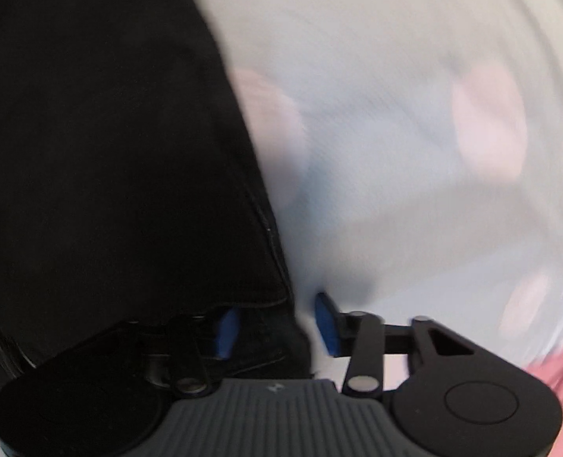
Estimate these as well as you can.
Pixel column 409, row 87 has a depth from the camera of 12.7 centimeters.
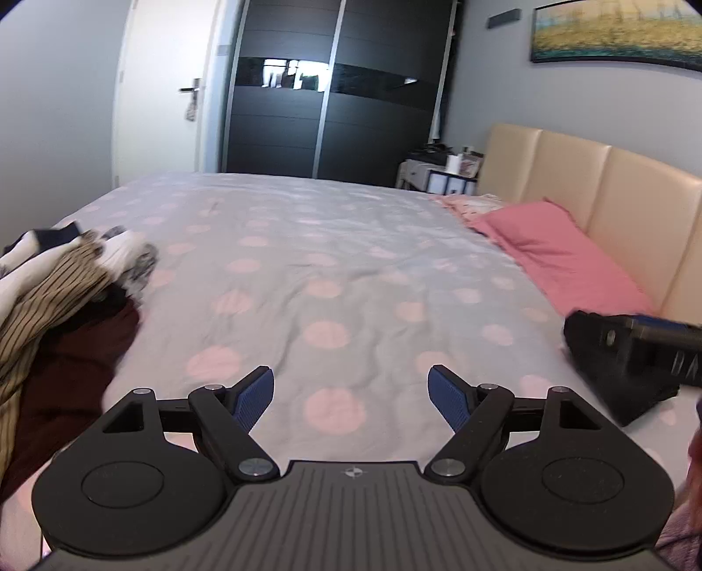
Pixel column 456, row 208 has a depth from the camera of 146.9 centimeters.
